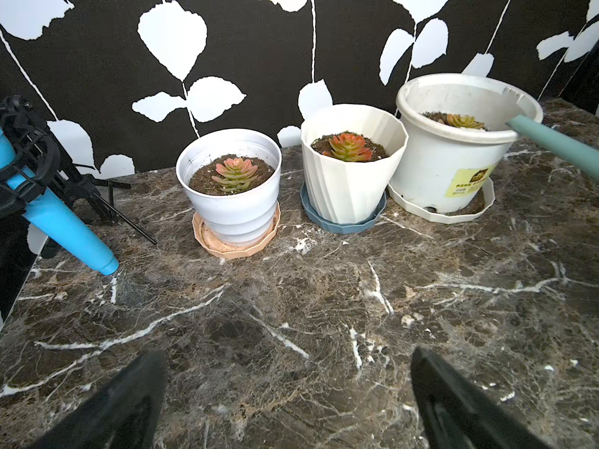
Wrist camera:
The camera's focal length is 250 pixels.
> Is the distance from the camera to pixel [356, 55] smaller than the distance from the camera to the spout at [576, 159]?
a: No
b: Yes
a
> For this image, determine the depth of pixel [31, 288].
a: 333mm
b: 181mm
a
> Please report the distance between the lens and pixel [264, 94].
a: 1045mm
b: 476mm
b
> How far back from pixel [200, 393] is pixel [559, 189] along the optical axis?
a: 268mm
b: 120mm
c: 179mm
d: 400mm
c
